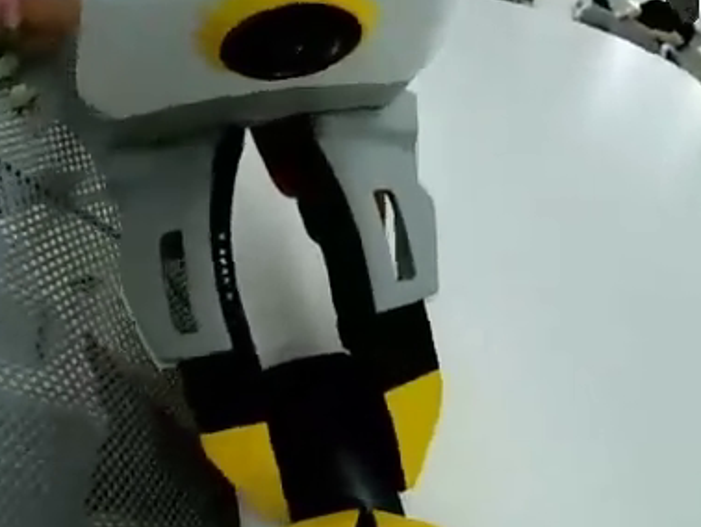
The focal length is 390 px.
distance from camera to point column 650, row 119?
about 0.367 metres
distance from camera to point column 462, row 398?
about 0.153 metres
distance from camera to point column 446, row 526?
about 0.121 metres
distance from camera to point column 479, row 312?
about 0.179 metres
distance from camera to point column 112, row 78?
about 0.052 metres
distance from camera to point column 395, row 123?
about 0.103 metres
